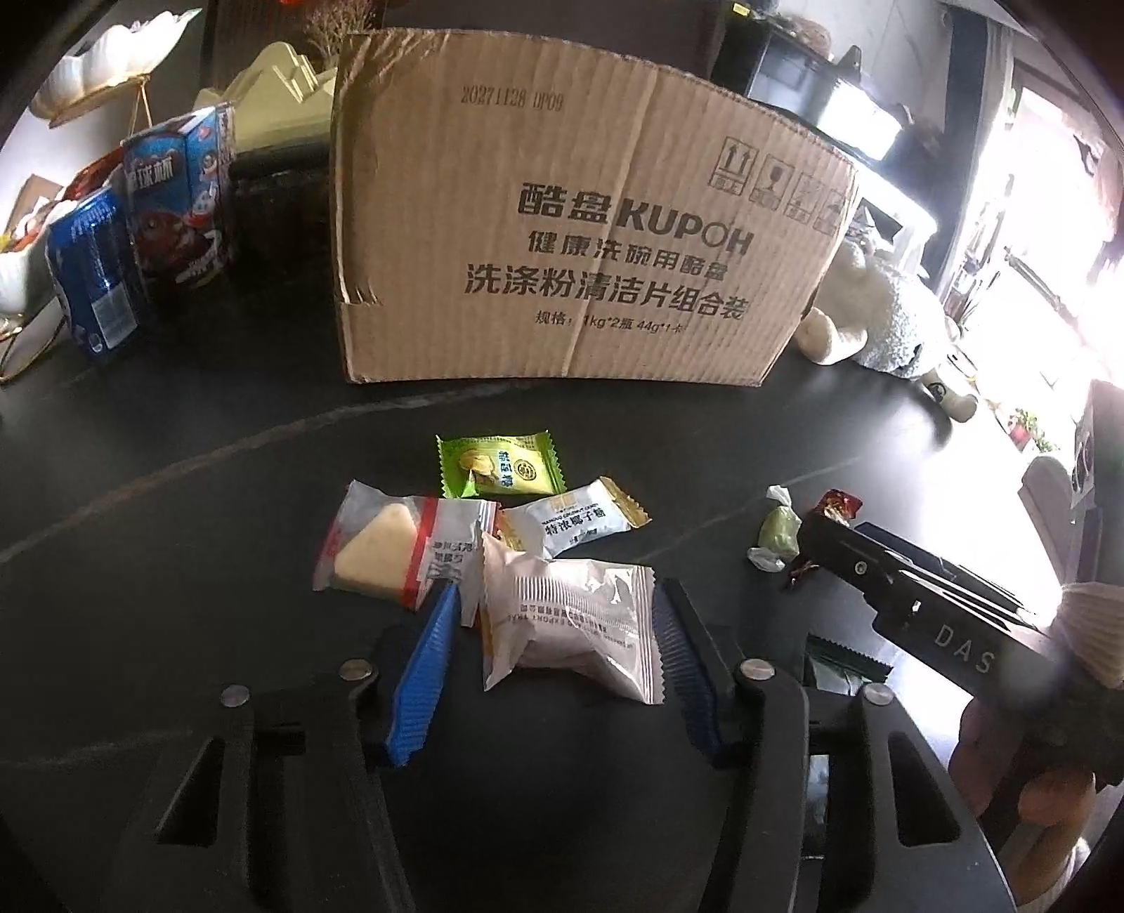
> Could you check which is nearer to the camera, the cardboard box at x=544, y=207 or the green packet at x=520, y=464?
cardboard box
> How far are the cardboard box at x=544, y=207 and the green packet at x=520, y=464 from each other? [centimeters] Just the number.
9.7
